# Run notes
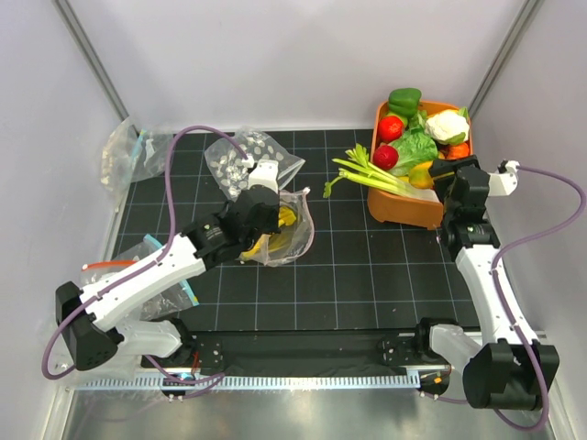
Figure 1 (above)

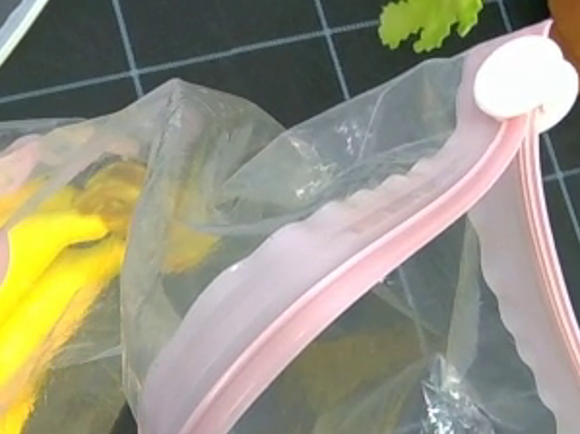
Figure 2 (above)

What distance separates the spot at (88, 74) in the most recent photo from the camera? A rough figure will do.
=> around 401mm
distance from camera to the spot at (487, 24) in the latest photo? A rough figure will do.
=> around 462mm
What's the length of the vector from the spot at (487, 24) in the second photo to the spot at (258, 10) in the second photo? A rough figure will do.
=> around 131mm
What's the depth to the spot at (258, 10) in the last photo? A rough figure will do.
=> around 433mm
